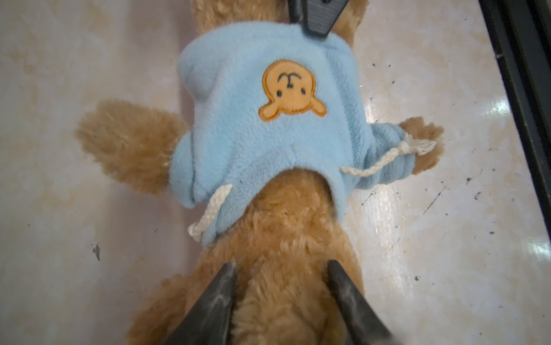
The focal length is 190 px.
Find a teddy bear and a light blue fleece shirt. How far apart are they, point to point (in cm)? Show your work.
Teddy bear: pixel (278, 150), depth ~ 9.8 cm
Light blue fleece shirt: pixel (245, 141), depth ~ 10.0 cm
Offset across the image ~ 1.8 cm
Depth offset = 10.0 - 9.8 = 0.2 cm
Distance = sqrt(offset across the image**2 + depth offset**2) = sqrt(1.8**2 + 0.2**2) = 1.8 cm
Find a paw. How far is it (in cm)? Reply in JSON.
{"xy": [429, 132], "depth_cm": 13.0}
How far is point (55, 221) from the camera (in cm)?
18.8
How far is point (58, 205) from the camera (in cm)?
19.1
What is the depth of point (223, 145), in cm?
10.1
